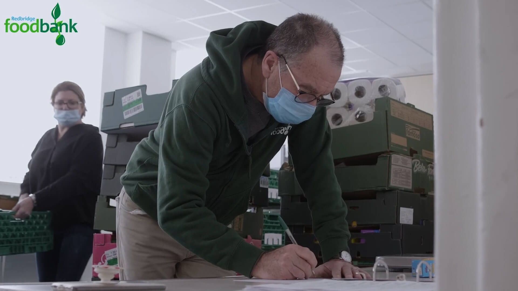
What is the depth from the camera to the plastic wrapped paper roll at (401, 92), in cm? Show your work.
Opposite edges: (401, 83), (403, 102)
True span across the view: about 8.9 cm
Span in the image = sqrt((403 - 401)^2 + (102 - 83)^2) = 19 px
Focal length: about 510 px
Distance = focal length * true span / span in the image = 510 * 8.9 / 19 = 238.9 cm
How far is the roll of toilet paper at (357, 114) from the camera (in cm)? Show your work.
Opposite edges: (345, 122), (373, 116)
True span across the view: about 12.1 cm
Span in the image = sqrt((373 - 345)^2 + (122 - 116)^2) = 29 px
Distance = focal length * true span / span in the image = 510 * 12.1 / 29 = 212.8 cm
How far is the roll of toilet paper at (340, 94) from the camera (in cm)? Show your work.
Opposite edges: (342, 82), (337, 107)
True span across the view: about 11.0 cm
Span in the image = sqrt((342 - 337)^2 + (107 - 82)^2) = 25 px
Distance = focal length * true span / span in the image = 510 * 11.0 / 25 = 224.4 cm
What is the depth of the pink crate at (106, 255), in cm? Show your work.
Opposite edges: (97, 233), (98, 277)
True span across the view: about 19.5 cm
Span in the image = sqrt((98 - 97)^2 + (277 - 233)^2) = 44 px
Distance = focal length * true span / span in the image = 510 * 19.5 / 44 = 226.0 cm
